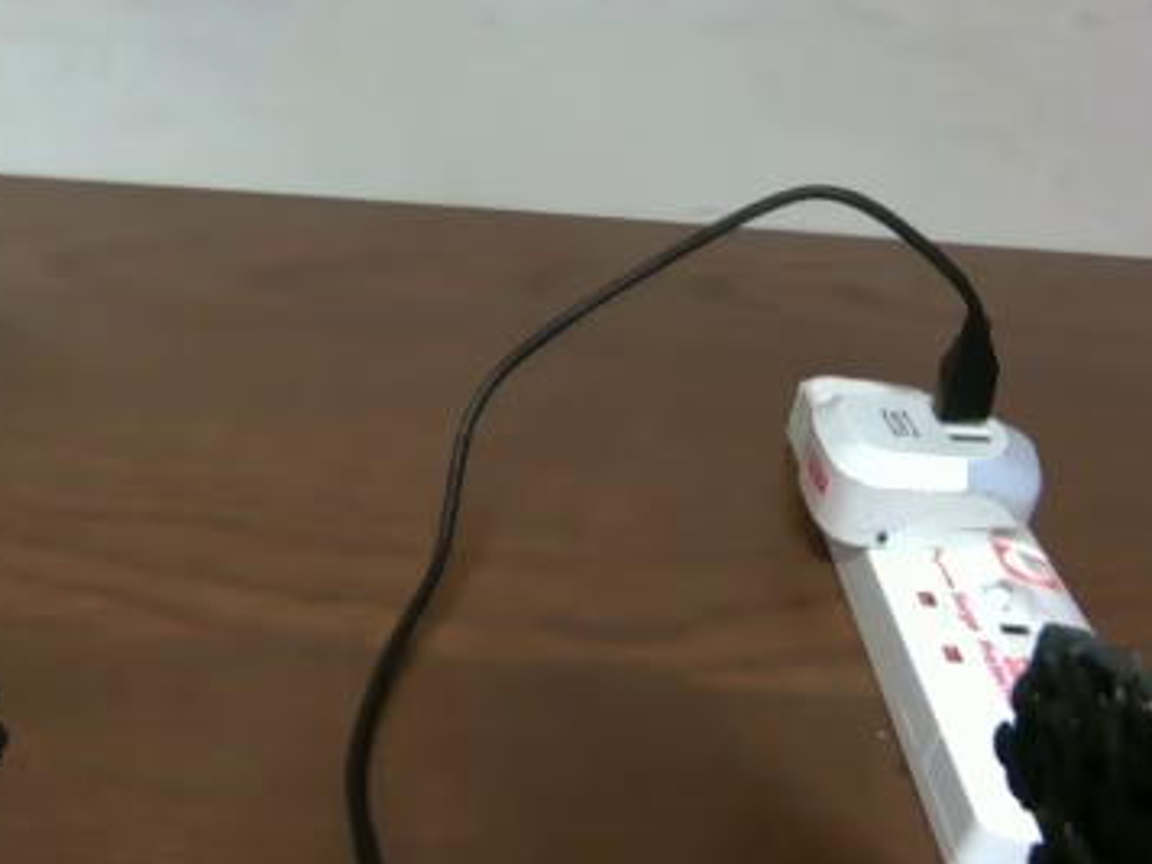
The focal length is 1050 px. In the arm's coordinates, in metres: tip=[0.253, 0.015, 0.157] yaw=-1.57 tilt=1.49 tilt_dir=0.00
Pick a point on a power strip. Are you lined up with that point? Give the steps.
Power strip: at (956, 590)
Going straight down, the gripper lands: below the picture
Error right in the picture ~ 0.152 m
Error up in the picture ~ 0.177 m
Picture right, in the arm's axes = (cos(yaw), sin(yaw)) = (cos(-1.57), sin(-1.57)) = (0.001, -1.000)
Picture up, in the arm's axes = (-sin(yaw), cos(yaw)) = (1.000, 0.001)
Move = error right * picture right + error up * picture up = 0.152 * (0.001, -1.000) + 0.177 * (1.000, 0.001) = (0.177, -0.152) m
Target = tip + move = (0.253, 0.015) + (0.177, -0.152) = (0.430, -0.137) m
Distance to move = sqrt(0.177**2 + (-0.152)**2) = 0.233 m
Lined up (within 0.02 m)? 0.233 >= 0.02, so no
